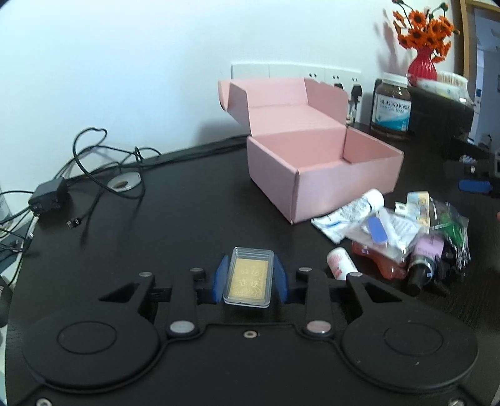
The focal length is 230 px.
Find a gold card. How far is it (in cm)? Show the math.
Location: (250, 272)
Edge pixels: (232, 277), (266, 281)
Size in the image = √((266 - 232)² + (281 - 277)²) = 34 px
Physical size ≈ 2.0 cm
Depth = focal length × physical size / size in the image = 230 × 2.0 / 34 = 13.5 cm
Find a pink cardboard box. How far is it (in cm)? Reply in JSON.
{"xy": [297, 179], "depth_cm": 20.7}
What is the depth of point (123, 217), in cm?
25.1
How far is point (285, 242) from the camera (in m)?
0.215
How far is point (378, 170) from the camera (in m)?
0.245
